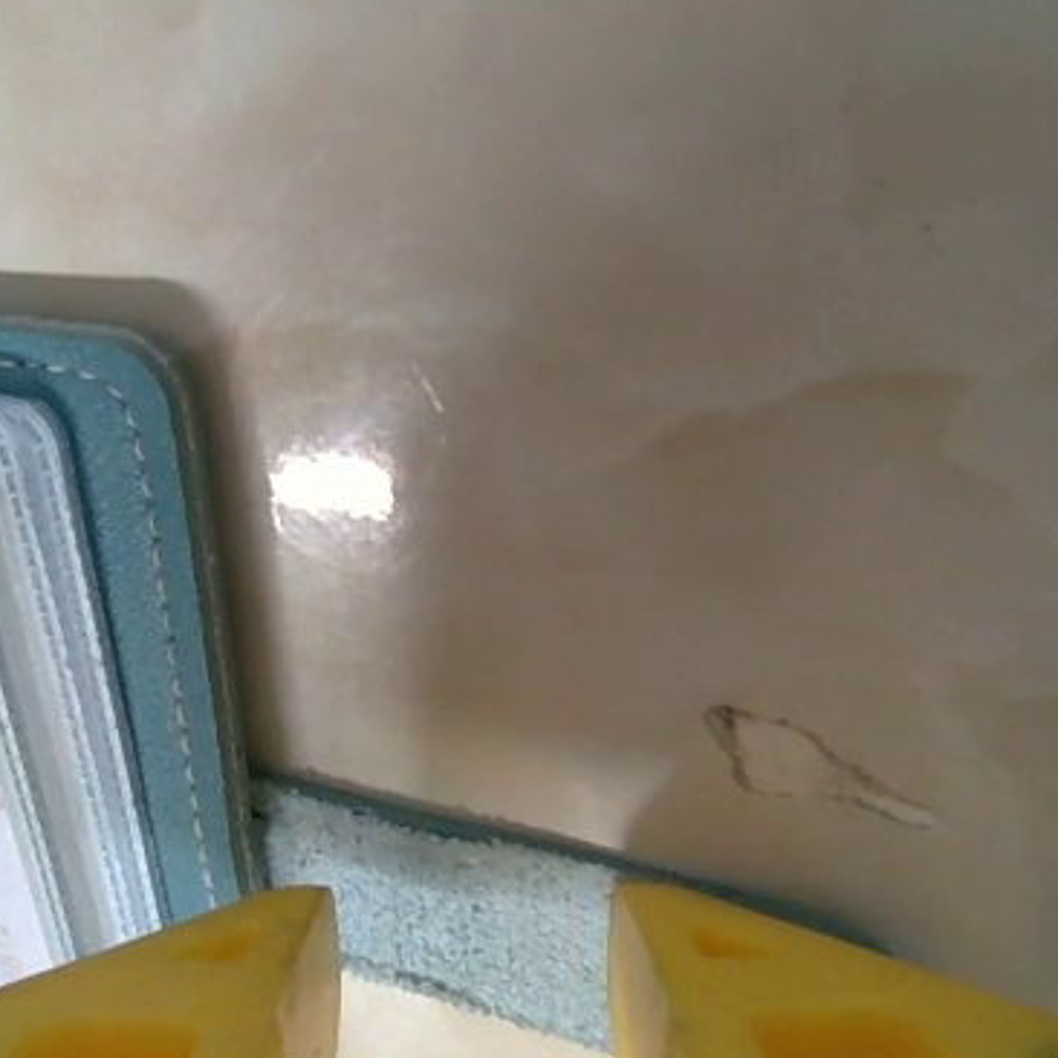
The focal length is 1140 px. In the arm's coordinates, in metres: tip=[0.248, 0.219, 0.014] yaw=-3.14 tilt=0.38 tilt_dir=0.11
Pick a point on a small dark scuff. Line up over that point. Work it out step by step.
Small dark scuff: pixel (816, 773)
Going straight down, the gripper lands at: (500, 889)
Offset right in the image ≈ 0.023 m
Offset up in the image ≈ 0.020 m
Image right, in the arm's axes = (cos(yaw), sin(yaw)) = (cos(-3.14), sin(-3.14)) = (-1.000, -0.002)
Image up, in the arm's axes = (-sin(yaw), cos(yaw)) = (0.002, -1.000)
Move = offset right × image right + offset up × image up = 0.023 × (-1.000, -0.002) + 0.020 × (0.002, -1.000) = (-0.023, -0.020) m
New position = tip + move = (0.248, 0.219) + (-0.023, -0.020) = (0.225, 0.199) m
Length of the move = √((-0.023)² + (-0.020)²) = 0.030 m
Lined up before moving (within 0.02 m)? 0.030 ≥ 0.02, so no
